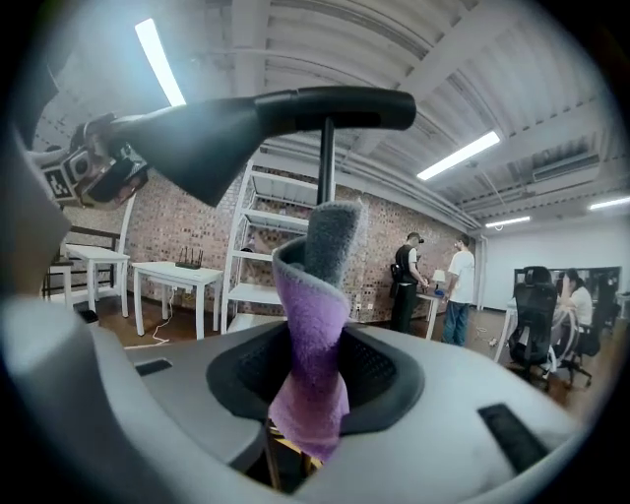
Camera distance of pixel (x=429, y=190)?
225.4cm
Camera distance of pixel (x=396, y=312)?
195.7cm
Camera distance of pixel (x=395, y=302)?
202.9cm
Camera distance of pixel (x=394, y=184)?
235.8cm
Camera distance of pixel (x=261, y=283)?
196.4cm
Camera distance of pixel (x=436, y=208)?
277.7cm
